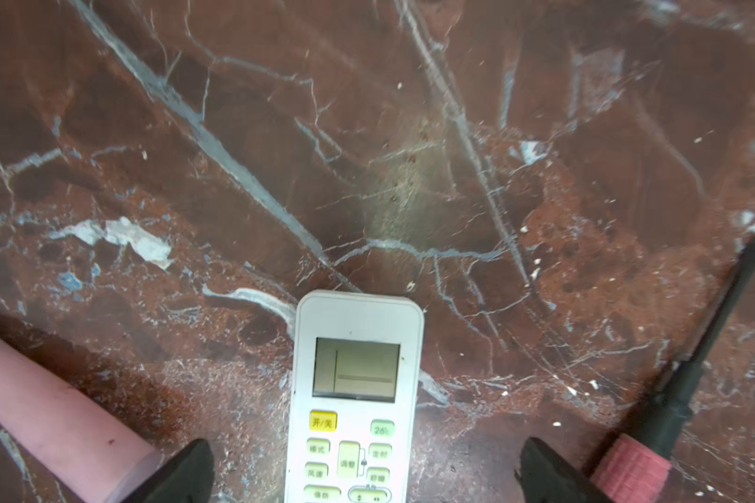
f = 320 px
How far left/right must the TCP travel to sit in line with the pink-handled screwdriver at pixel (633, 469)? No need to be exact. Answer: 5 inches right
Before grasping, in my camera's picture, do I need to go up or down to point straight at the pink-handled screwdriver at pixel (633, 469)? Answer: down
does the white remote at pixel (359, 335) fall within 4.2 inches of gripper tips
Answer yes or no. Answer: yes
If the hand keeps moving straight where it points, how far until the fingertips are level with the pink-handled screwdriver at pixel (633, 469)? No need to be exact. Answer: 1 inch
